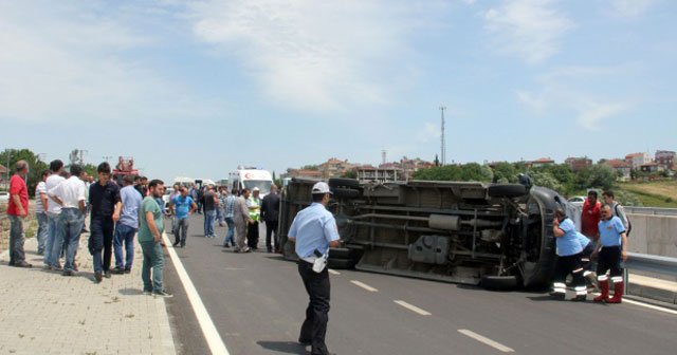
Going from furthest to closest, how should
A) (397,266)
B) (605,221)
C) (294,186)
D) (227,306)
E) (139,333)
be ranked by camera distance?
1. (294,186)
2. (397,266)
3. (605,221)
4. (227,306)
5. (139,333)

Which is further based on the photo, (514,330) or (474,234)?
(474,234)

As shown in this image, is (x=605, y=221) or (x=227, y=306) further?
(x=605, y=221)

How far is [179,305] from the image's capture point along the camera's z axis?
9195 mm

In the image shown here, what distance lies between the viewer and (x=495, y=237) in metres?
12.1

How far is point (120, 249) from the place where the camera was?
39.3 ft

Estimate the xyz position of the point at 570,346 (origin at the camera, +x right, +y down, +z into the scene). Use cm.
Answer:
(264, 192, 733)

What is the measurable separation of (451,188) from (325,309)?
22.3ft

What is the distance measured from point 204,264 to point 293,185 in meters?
3.35

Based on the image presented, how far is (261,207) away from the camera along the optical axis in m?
18.1

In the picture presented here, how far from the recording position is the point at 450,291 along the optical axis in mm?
11555

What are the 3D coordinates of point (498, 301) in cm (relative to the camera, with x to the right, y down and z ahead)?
(260, 202, 1046)

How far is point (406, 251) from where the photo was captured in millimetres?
13617

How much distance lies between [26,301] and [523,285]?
8.21 m

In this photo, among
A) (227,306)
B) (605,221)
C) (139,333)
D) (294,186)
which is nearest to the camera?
(139,333)

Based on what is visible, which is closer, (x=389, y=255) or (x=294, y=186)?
(x=389, y=255)

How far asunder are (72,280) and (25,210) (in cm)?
200

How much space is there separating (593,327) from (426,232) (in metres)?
5.01

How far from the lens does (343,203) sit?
14.9 metres

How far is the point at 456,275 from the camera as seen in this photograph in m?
12.6

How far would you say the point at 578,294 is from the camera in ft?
35.2

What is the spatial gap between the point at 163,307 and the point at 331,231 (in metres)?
3.22

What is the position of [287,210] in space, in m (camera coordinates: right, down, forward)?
(-1.32, 0.86, 16.62)
